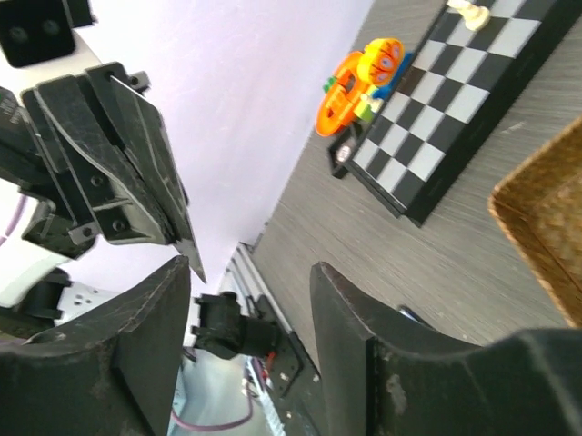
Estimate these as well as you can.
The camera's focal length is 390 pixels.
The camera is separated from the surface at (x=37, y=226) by 339 mm.
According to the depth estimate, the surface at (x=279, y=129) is 857 mm from the camera.
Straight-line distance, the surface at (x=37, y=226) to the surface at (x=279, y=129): 592 mm.
